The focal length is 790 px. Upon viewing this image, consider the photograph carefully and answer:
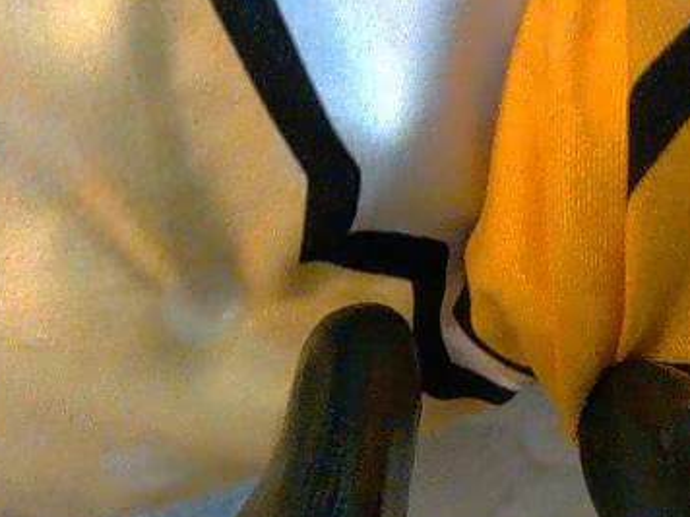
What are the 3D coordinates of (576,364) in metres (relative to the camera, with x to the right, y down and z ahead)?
(0.027, 0.012, 0.088)

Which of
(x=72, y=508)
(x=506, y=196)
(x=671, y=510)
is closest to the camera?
(x=671, y=510)

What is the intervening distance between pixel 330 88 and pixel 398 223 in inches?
0.82

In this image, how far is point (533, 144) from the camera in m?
0.084

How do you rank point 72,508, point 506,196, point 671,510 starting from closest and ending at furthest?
1. point 671,510
2. point 506,196
3. point 72,508

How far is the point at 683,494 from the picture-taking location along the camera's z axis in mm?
67

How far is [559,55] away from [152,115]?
42 millimetres

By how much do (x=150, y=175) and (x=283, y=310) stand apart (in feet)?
0.086

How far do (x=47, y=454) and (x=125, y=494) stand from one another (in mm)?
18

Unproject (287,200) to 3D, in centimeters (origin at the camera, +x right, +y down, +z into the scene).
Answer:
(-0.7, -0.7, 9.5)

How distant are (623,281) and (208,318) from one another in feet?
0.175

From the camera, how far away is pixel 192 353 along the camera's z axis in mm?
109

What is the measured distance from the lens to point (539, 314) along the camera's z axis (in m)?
0.090

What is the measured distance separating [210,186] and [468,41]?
3.3cm

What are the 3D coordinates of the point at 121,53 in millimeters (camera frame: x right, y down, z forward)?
(-22, -20, 82)

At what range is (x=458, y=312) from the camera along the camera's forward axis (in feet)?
0.359

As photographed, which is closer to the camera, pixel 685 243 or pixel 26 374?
pixel 685 243

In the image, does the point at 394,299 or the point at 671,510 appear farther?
the point at 394,299

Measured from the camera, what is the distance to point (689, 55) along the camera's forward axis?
0.075 meters

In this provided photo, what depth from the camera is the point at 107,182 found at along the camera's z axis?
0.295 ft

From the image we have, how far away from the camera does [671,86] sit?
76 mm

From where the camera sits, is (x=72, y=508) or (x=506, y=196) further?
(x=72, y=508)

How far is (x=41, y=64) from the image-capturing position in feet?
0.270
